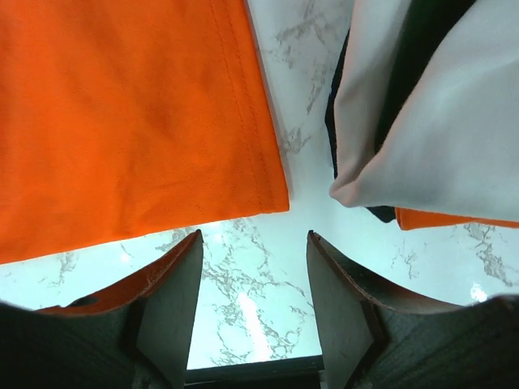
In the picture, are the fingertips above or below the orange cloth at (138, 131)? below
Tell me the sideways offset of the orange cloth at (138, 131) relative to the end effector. left: 6.4 cm
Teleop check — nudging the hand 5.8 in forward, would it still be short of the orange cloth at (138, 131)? nope
